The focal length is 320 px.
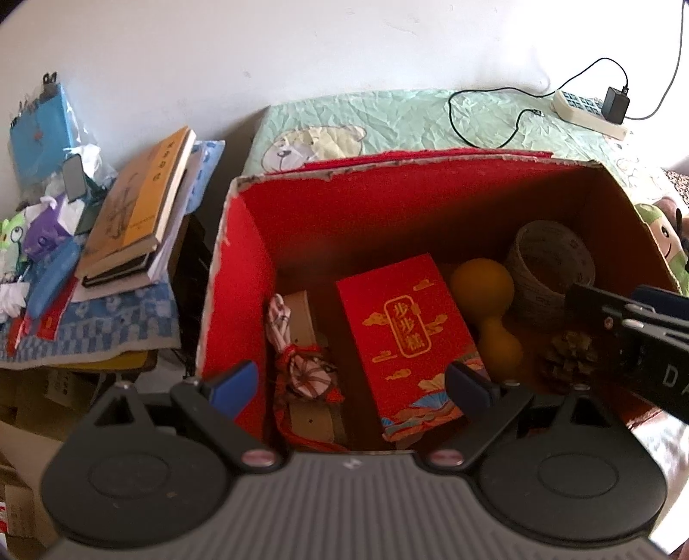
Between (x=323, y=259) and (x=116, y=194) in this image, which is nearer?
(x=323, y=259)

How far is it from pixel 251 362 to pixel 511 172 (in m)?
0.212

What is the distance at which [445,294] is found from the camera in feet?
0.771

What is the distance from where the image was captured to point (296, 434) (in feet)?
0.657

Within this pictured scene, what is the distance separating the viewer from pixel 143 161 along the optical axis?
0.431 m

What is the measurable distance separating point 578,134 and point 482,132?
213 millimetres

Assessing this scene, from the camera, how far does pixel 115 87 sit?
0.406 metres

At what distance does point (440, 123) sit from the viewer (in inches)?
17.55

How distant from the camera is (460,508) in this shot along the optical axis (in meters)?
0.044

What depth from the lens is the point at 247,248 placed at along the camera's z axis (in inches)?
8.43

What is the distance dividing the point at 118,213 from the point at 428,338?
1.464 feet

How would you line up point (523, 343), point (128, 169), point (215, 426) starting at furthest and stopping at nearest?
point (128, 169) > point (523, 343) > point (215, 426)

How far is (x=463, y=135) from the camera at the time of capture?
1.398 feet

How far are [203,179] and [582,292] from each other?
512mm

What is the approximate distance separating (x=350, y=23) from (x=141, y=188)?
0.428 meters

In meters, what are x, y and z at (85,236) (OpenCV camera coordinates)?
(-0.486, -0.089, 0.420)

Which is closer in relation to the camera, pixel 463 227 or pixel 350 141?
pixel 463 227

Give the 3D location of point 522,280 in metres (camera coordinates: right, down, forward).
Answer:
(0.134, -0.005, 0.232)

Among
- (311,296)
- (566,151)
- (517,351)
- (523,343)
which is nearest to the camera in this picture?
(517,351)

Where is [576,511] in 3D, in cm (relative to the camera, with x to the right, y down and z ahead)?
(4.0, 4.0, 3.6)

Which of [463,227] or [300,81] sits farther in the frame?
[300,81]

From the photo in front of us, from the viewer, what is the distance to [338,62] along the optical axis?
0.470 meters

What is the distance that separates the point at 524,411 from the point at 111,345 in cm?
41.2
